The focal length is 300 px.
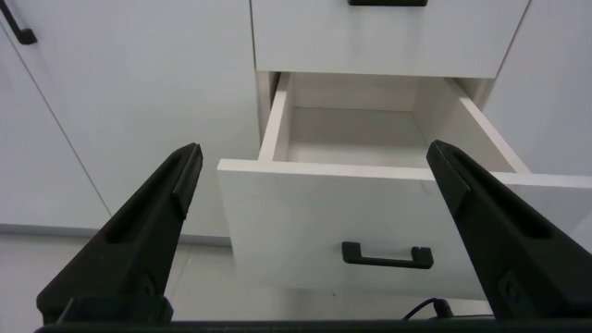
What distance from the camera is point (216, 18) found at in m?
0.440

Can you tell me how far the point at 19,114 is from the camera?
555mm

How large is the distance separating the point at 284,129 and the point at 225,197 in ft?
0.692

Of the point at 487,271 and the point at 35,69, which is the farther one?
the point at 35,69

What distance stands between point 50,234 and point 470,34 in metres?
1.051

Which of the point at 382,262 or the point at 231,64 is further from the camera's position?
the point at 231,64

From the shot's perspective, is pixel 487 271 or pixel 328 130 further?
pixel 328 130

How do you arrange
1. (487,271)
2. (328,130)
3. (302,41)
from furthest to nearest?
(328,130), (302,41), (487,271)

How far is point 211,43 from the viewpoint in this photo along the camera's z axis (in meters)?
0.462

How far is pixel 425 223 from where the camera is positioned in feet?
1.036

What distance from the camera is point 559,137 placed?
21.02 inches

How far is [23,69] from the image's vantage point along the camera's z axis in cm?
50.6

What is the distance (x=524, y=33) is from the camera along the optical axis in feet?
1.431

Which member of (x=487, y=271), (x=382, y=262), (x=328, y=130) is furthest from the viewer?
(x=328, y=130)

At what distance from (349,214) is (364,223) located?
0.022 m

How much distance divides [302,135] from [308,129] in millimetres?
24

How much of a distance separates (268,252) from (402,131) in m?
0.412

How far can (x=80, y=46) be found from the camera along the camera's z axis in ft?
1.563

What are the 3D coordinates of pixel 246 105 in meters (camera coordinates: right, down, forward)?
(-0.085, -0.115, 0.521)

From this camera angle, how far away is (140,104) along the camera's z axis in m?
0.529

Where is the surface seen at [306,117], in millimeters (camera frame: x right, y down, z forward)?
(22, -125, 676)

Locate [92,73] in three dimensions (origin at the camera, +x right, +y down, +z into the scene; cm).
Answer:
(-33.6, -16.5, 50.1)

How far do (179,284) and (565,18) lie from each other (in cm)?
86.8
